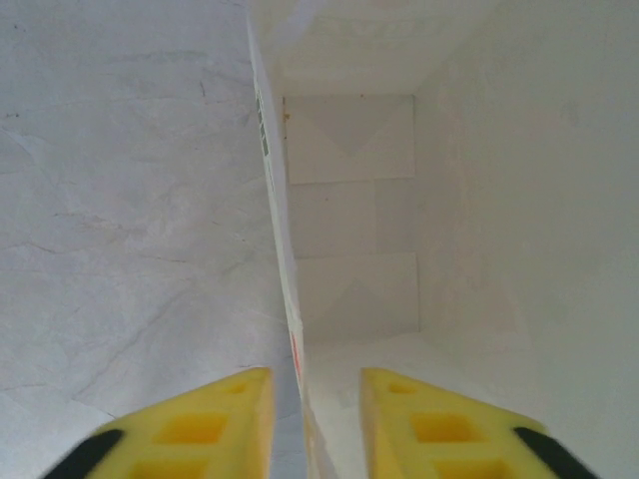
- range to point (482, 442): 61 mm
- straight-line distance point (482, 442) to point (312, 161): 288 mm
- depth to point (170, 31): 315 mm
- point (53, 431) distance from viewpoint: 321 mm
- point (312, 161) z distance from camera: 329 mm
